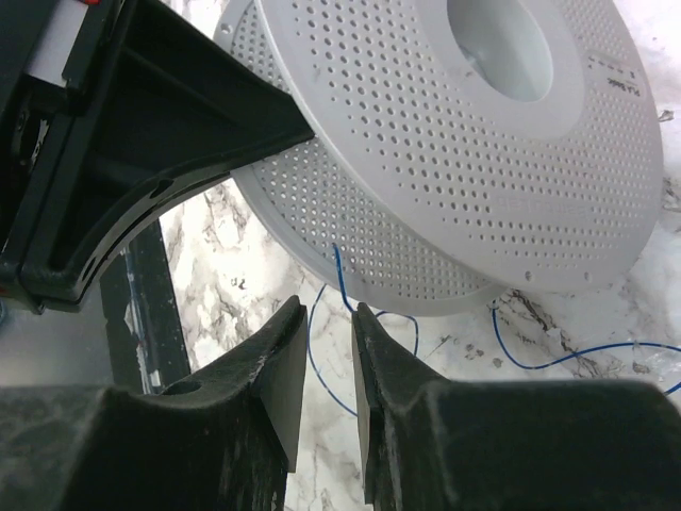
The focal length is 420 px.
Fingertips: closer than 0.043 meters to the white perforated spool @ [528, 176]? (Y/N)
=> N
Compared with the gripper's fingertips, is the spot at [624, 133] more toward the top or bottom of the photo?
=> top
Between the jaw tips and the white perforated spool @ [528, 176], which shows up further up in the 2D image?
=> the white perforated spool @ [528, 176]
